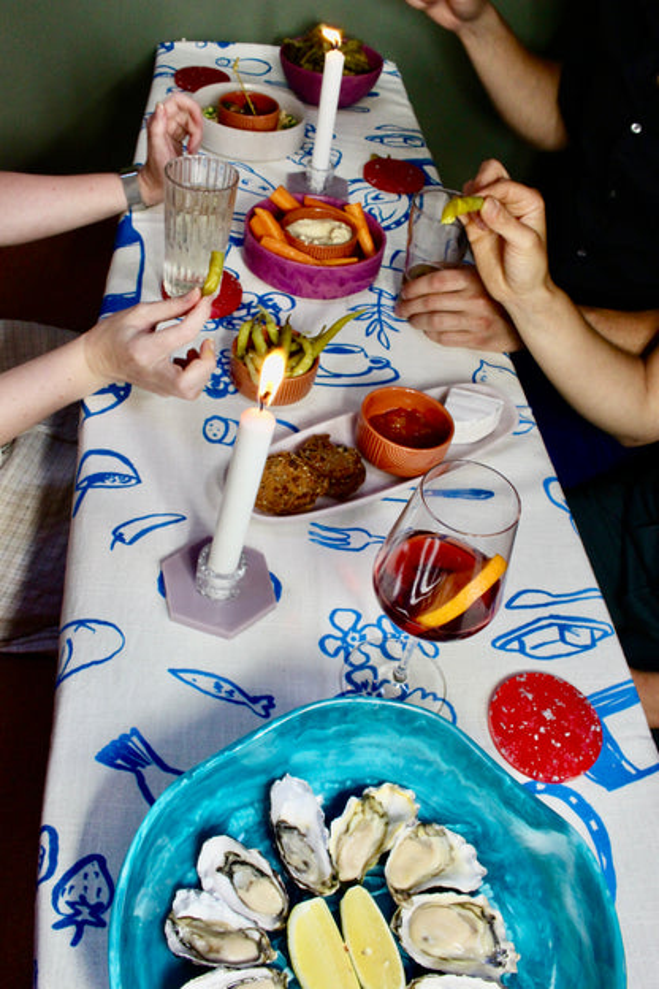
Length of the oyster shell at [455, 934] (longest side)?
approximately 0.083 meters
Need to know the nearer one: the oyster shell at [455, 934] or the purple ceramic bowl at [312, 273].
the oyster shell
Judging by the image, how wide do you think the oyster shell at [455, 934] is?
approximately 0.050 meters
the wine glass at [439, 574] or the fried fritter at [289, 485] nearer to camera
the wine glass
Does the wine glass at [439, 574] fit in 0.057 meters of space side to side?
nope
